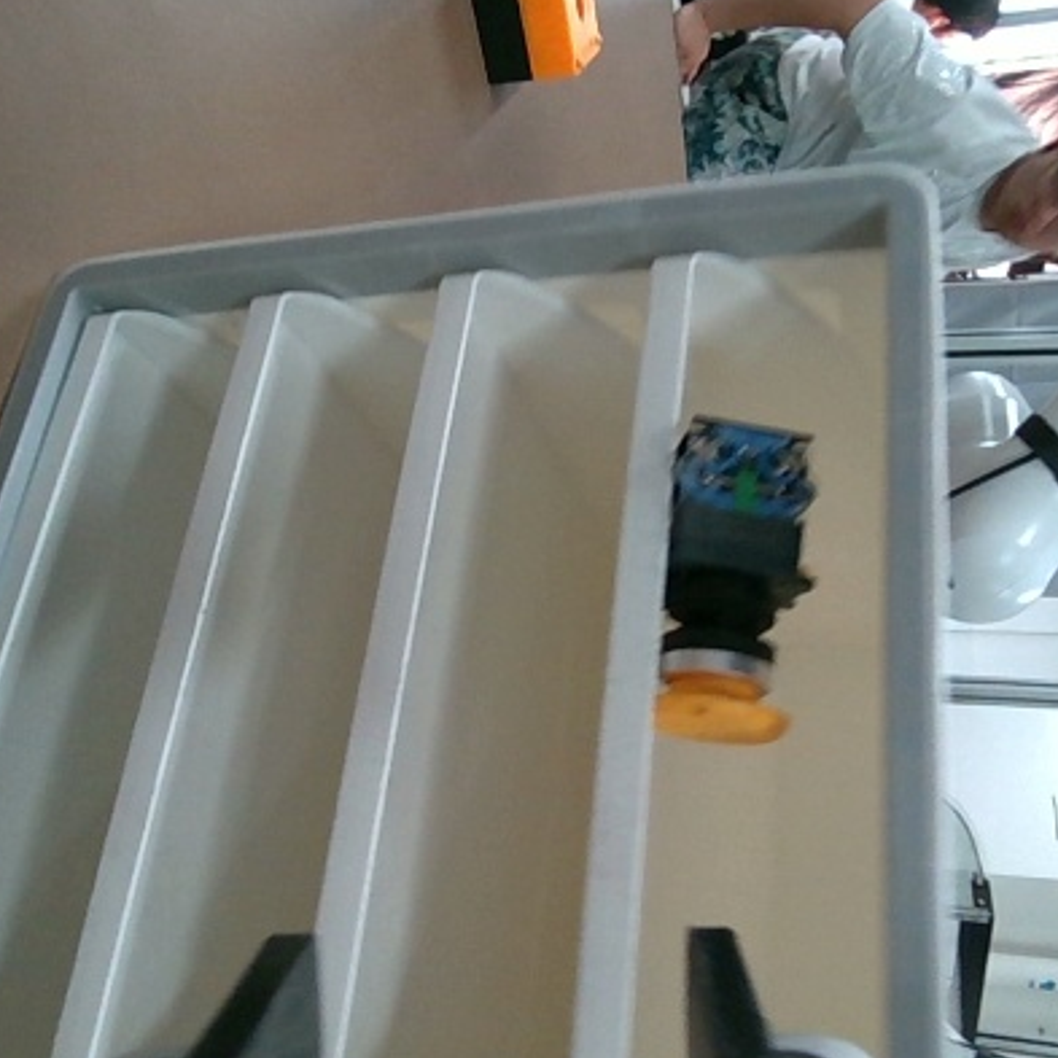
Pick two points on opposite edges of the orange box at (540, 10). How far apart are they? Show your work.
Real size: about 8.1 cm
Edges: (477, 23), (593, 0)
Size in pixels = sqrt((593 - 477)^2 + (23 - 0)^2) = 118 px
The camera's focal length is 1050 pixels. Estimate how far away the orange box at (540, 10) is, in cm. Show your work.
Depth = focal length * real size / size in pixels = 1050 * 8.1 / 118 = 72.1 cm
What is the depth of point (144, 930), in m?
0.266
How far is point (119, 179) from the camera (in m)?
0.380
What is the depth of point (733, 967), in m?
0.143
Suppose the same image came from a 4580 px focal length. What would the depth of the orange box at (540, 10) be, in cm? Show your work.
Depth = focal length * real size / size in pixels = 4580 * 8.1 / 118 = 314.4 cm
